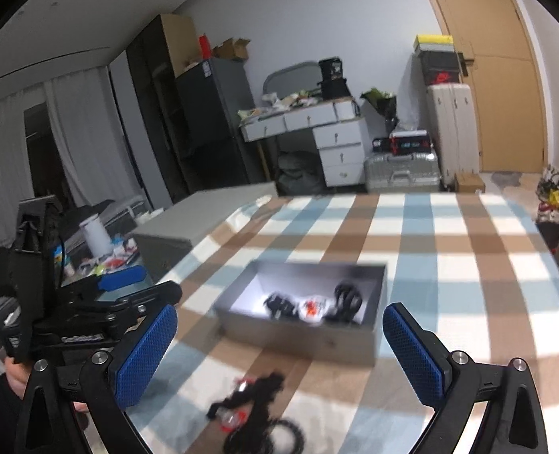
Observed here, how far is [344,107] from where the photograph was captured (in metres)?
1.550

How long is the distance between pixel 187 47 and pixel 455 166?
274.3cm

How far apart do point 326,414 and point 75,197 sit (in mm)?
3517

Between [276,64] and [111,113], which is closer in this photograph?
[276,64]

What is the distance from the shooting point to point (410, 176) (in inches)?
51.04

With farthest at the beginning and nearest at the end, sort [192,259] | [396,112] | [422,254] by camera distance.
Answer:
[396,112] → [192,259] → [422,254]

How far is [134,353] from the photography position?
6.7cm

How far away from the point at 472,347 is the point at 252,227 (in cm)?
53.0

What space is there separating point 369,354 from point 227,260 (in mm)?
357

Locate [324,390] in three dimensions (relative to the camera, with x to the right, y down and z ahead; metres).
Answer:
(0.043, 0.157, 0.199)

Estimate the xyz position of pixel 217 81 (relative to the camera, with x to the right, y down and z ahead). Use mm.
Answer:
(-529, -1245, 1802)

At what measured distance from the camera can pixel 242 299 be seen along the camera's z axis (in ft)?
1.032

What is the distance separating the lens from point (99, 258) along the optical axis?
99.3 cm

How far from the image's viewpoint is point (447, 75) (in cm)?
111.1

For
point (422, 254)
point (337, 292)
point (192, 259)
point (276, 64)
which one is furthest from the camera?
point (276, 64)

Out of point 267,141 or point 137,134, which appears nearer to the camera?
point 267,141

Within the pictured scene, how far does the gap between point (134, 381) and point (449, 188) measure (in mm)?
1783

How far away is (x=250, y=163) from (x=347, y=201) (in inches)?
66.17

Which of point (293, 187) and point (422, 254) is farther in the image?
point (293, 187)

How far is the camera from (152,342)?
0.262 ft

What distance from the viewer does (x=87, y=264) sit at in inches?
37.42

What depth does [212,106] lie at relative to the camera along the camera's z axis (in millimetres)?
1921

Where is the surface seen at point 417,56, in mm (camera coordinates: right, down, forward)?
(1057, -1324, 1345)
